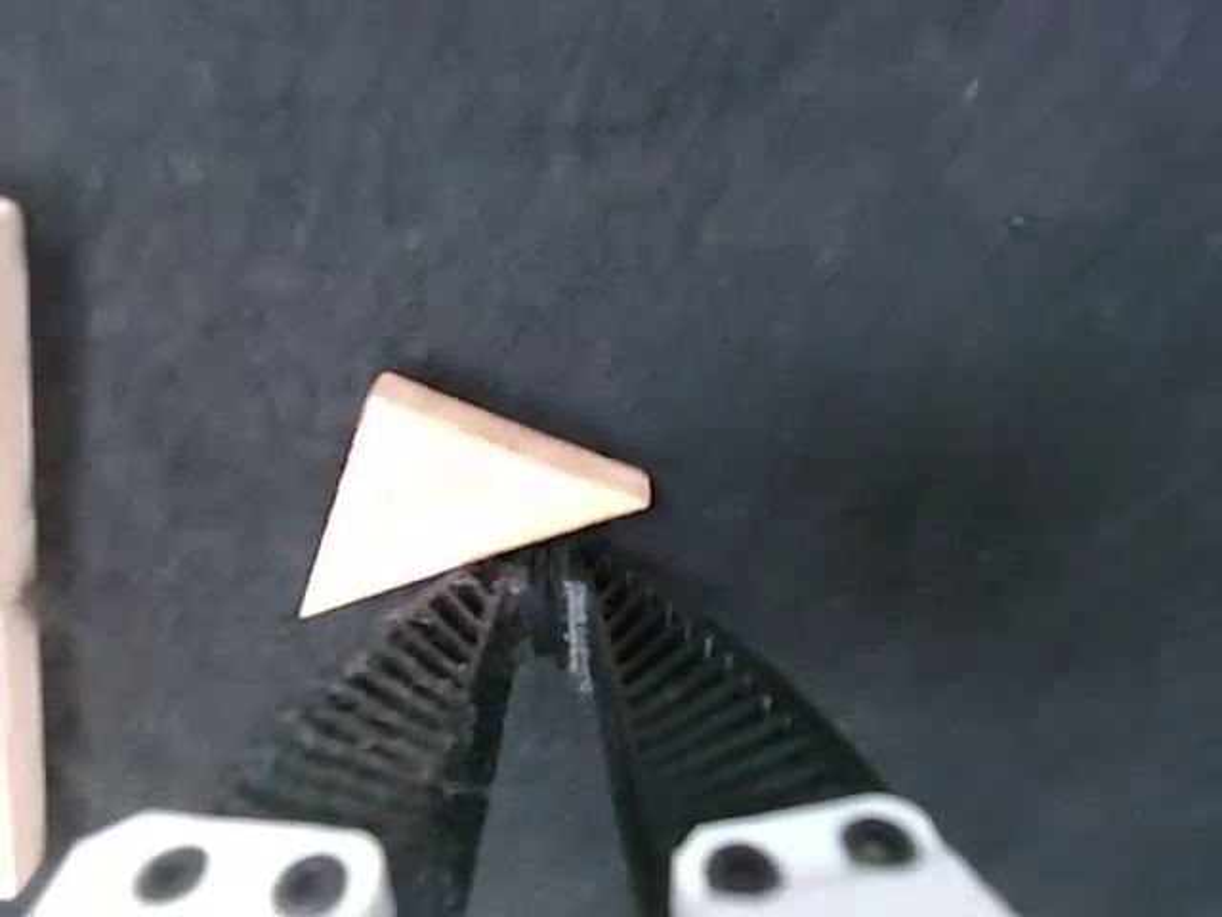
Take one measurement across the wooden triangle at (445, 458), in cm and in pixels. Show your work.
Actual size ≈ 2.4 cm
Edges: (422, 384), (478, 559)
Size in the image = sqrt((478 - 422)^2 + (559 - 384)^2) = 184 px
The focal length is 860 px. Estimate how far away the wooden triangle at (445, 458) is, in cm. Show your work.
Depth = focal length * actual size / size in the image = 860 * 2.4 / 184 = 11.2 cm
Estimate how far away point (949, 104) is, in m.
0.09
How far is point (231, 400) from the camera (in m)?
0.11
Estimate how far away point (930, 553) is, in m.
0.11
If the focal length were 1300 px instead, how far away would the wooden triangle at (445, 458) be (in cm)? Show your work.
Depth = focal length * actual size / size in the image = 1300 * 2.4 / 184 = 17.0 cm
